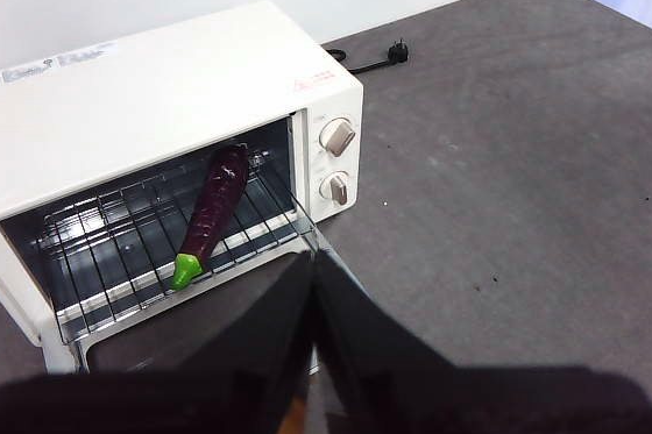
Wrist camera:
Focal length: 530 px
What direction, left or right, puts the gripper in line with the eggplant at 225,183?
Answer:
Left.
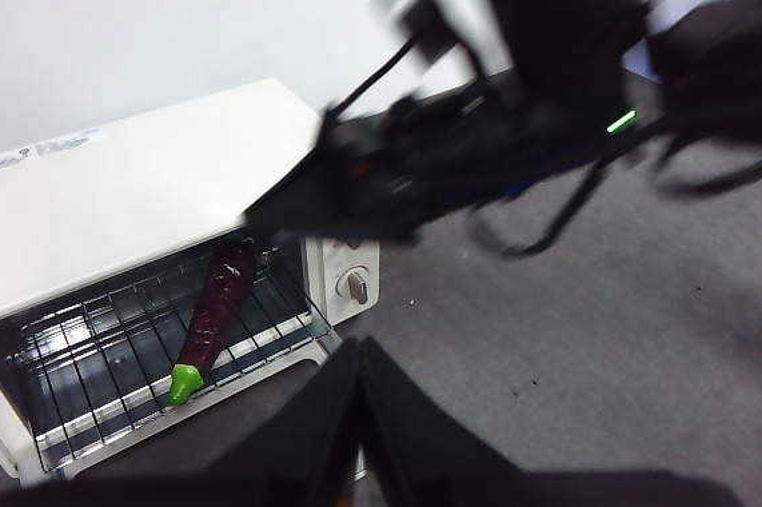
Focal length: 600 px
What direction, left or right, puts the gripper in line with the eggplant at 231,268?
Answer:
Left.
